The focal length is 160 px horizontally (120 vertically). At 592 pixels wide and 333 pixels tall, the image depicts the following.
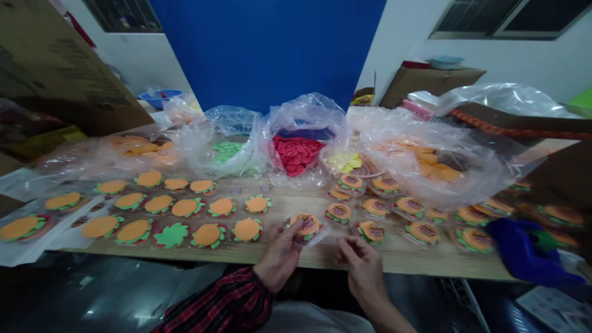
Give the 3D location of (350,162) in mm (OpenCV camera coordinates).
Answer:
(203, -21, 610)

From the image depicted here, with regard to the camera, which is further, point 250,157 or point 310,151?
point 310,151

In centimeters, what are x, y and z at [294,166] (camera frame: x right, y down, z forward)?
(-0.5, 0.0, 56.4)

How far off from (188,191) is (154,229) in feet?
0.455

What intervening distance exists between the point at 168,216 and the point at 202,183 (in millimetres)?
134

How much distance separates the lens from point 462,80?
1428 mm

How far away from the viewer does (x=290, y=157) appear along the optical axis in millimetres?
538

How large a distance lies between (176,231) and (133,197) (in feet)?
0.688

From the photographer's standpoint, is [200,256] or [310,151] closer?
[200,256]

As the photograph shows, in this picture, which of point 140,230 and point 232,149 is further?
point 232,149

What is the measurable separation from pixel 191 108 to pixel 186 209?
0.746 meters

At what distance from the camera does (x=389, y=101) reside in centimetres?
164.2

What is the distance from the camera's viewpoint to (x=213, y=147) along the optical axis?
681 mm

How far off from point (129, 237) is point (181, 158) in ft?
1.048

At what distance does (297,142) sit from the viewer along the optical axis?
0.650 metres

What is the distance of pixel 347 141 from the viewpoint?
1.615 feet

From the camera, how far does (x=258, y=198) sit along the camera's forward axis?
44.0 cm

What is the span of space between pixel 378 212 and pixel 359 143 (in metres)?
0.303

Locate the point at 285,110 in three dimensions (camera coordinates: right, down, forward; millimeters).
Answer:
(-30, -200, 433)

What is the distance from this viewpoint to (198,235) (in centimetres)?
34.8

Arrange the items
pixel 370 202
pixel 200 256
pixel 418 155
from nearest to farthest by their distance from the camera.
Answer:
pixel 200 256, pixel 370 202, pixel 418 155

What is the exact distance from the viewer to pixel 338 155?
48.5 cm

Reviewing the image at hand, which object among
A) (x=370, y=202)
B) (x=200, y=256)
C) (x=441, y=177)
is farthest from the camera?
(x=441, y=177)
